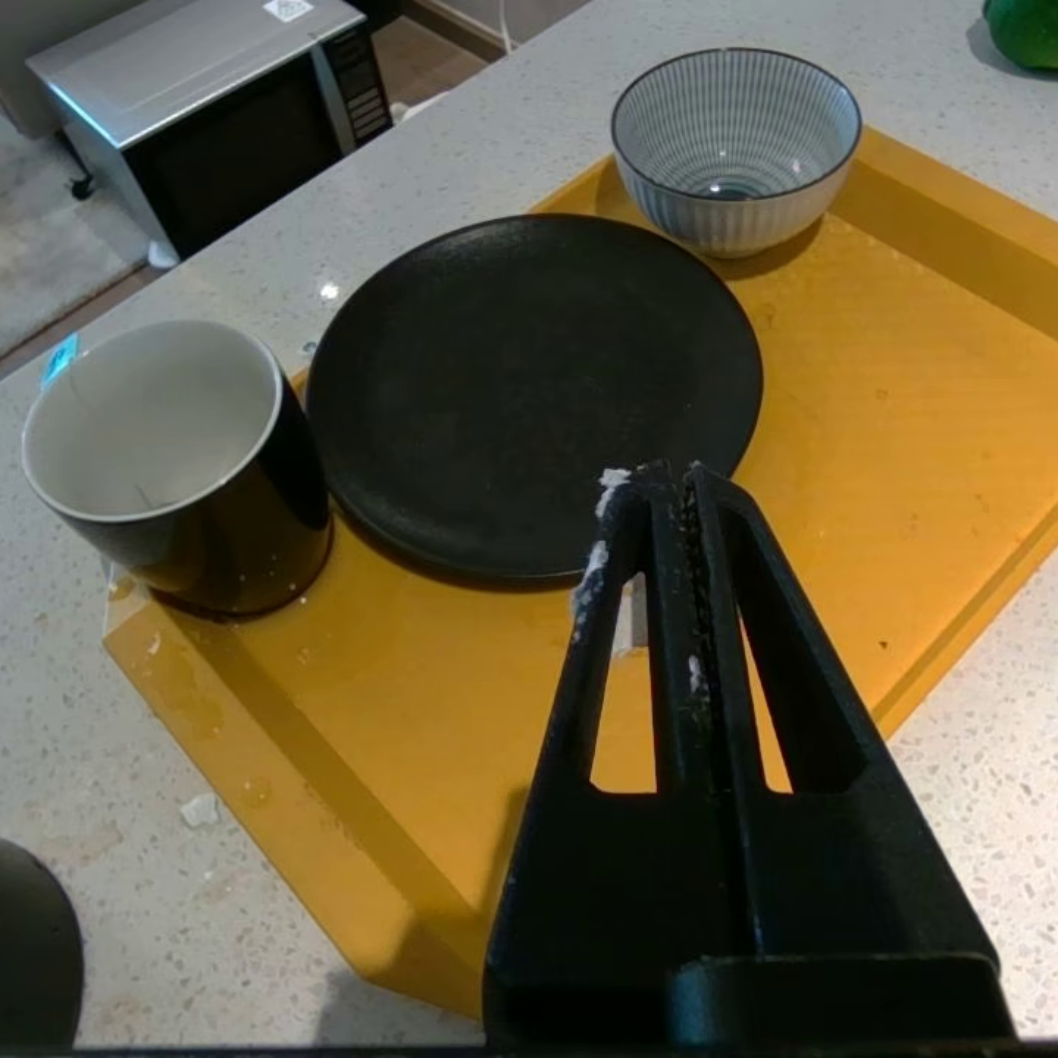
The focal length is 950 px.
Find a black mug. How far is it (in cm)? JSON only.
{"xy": [168, 443], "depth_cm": 37.4}
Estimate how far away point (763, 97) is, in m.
0.483
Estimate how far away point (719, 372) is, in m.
0.433
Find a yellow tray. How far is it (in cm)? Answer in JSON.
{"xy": [972, 384], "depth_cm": 43.5}
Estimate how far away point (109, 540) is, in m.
0.315
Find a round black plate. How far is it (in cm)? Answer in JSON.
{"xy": [540, 354], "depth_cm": 44.4}
